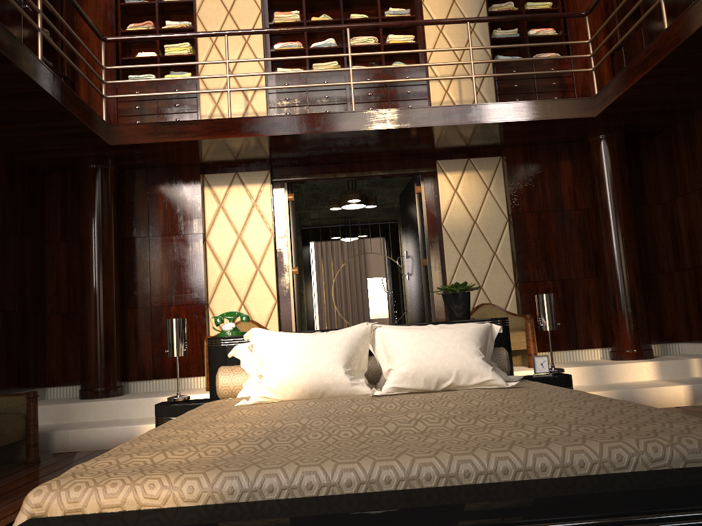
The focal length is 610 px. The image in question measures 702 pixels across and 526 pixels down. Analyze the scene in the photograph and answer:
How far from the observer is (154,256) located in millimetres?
5218

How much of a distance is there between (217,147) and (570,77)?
332 centimetres

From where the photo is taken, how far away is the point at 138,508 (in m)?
1.12

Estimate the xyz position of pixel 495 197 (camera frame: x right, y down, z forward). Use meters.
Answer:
(1.30, -0.59, 5.46)

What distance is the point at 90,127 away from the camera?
4320mm

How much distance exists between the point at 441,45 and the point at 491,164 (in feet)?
3.95

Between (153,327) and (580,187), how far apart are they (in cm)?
390

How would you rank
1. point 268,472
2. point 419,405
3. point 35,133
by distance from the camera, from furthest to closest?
point 35,133, point 419,405, point 268,472

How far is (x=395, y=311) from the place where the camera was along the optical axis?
23.7 ft

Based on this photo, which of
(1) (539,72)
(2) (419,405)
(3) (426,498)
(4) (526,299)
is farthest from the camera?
(4) (526,299)

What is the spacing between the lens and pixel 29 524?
106cm

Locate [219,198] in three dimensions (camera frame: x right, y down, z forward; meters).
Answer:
(-1.16, -0.57, 5.39)

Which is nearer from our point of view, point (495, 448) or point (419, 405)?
point (495, 448)

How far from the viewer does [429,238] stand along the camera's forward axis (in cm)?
553

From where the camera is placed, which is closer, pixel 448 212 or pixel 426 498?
pixel 426 498

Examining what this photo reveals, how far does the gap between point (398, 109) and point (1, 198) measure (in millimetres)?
3087

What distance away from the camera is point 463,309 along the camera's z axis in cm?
315

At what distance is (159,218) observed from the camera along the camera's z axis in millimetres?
5263

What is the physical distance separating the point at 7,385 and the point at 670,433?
15.0ft

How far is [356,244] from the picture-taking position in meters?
7.31

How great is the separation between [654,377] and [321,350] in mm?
3286

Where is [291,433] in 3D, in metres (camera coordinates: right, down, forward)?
(-0.14, 0.41, 1.46)

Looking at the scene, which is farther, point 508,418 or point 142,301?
point 142,301
